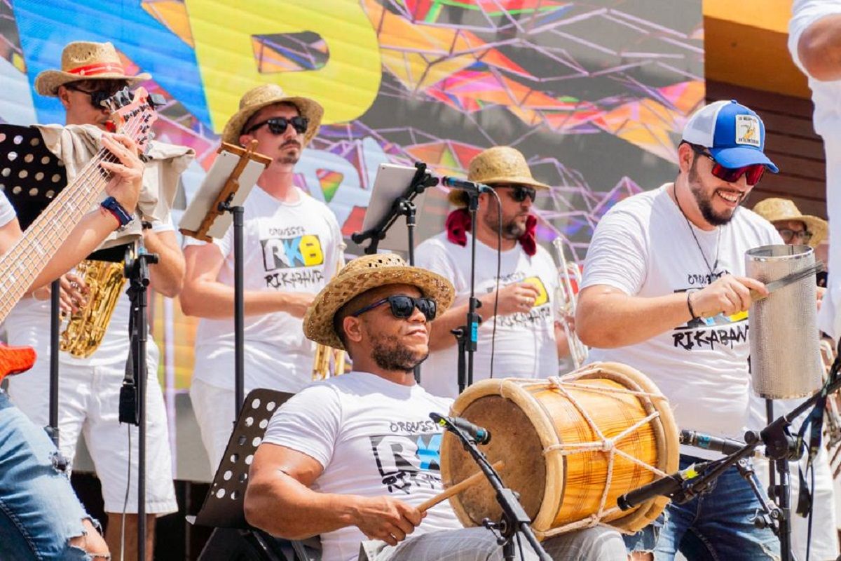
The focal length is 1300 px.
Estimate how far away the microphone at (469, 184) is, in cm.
665.6
